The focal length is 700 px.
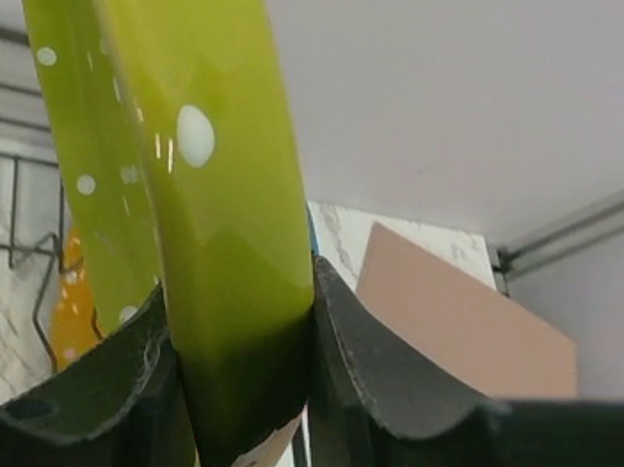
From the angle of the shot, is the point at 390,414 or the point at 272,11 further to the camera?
the point at 272,11

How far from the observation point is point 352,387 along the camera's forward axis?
0.082 metres

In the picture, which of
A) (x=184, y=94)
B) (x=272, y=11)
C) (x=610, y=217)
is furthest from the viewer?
(x=610, y=217)

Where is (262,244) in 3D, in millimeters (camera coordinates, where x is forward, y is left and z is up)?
(103, 7, -1)

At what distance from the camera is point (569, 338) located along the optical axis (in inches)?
27.59

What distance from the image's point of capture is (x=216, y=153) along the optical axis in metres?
0.094

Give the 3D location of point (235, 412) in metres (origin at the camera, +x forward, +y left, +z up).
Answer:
(0.112, 0.012, -0.028)

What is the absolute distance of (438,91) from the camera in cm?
46.0

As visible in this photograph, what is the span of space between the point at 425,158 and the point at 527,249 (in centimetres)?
24.0

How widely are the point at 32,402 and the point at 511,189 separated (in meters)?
0.585

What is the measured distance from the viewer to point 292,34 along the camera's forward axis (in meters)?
0.388

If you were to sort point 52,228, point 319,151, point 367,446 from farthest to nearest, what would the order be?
point 319,151
point 52,228
point 367,446

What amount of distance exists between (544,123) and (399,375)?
0.472 m

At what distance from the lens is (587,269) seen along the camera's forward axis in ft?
2.276

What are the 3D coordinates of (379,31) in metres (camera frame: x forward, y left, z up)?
(0.395, -0.039, 0.116)

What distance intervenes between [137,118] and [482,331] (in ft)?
1.874

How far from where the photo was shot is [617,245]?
671mm

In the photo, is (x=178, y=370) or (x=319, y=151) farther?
(x=319, y=151)

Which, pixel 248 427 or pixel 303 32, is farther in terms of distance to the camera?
pixel 303 32

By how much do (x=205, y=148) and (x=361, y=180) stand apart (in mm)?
478

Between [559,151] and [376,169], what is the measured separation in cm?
14.8

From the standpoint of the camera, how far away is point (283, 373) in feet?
0.378

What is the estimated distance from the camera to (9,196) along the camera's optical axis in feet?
1.386
